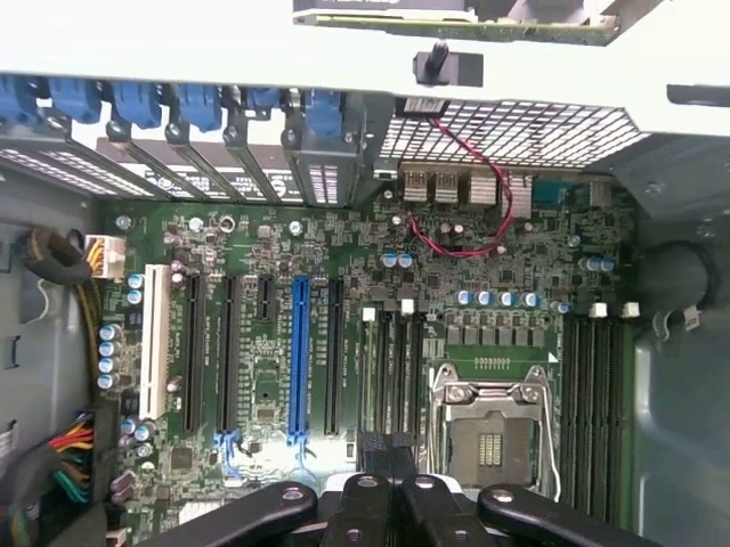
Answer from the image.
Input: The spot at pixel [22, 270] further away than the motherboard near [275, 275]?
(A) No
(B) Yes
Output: A
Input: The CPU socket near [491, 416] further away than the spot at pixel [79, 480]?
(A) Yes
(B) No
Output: A
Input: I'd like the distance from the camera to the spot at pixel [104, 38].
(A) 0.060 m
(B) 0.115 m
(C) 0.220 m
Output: B
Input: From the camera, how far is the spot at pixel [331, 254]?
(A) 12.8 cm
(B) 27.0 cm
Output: B
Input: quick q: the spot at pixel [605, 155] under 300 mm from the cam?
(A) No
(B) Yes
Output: B
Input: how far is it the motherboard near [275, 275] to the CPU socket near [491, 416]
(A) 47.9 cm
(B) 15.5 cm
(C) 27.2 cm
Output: B
